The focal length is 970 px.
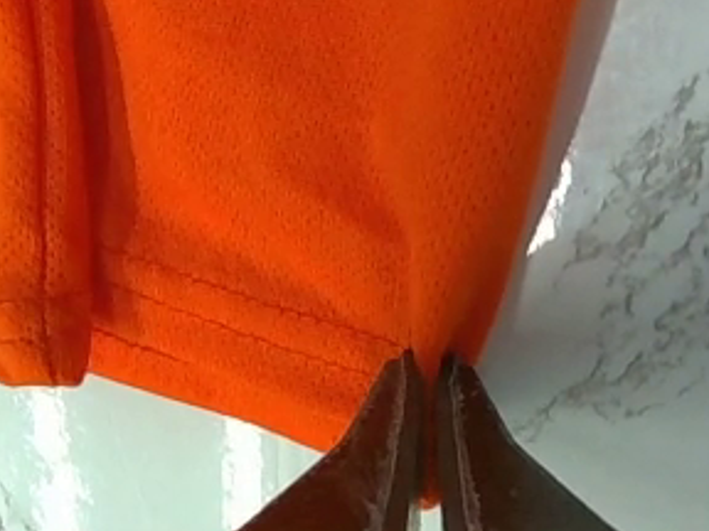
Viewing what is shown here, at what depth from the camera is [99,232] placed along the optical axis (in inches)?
6.69

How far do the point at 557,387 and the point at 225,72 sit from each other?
0.226 feet

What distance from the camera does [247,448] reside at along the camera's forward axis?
0.599 ft

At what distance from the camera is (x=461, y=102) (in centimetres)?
12.8

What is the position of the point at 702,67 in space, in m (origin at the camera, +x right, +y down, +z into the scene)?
(0.044, -0.025, 0.117)

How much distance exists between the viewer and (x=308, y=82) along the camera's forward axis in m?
0.142

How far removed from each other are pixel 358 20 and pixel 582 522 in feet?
0.259

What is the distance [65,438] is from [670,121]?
146 mm

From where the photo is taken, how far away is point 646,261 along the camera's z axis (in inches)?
5.09

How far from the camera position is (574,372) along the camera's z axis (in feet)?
0.462

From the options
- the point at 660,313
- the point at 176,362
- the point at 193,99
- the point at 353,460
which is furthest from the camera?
the point at 176,362

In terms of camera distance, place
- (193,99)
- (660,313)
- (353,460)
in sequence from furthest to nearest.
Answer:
(193,99) → (660,313) → (353,460)

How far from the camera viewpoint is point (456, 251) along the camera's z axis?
13.7 centimetres

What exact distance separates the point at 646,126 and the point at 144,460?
125mm

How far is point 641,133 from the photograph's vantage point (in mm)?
124

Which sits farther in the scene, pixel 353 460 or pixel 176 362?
pixel 176 362

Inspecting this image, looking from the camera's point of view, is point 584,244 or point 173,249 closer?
point 584,244

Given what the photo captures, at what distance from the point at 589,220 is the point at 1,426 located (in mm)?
148

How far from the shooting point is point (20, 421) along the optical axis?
21.6 cm

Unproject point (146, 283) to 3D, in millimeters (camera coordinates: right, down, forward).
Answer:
(-35, 3, 169)

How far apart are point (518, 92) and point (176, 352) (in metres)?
0.079

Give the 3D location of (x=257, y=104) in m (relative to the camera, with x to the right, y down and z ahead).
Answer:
(-0.014, -0.024, 0.146)
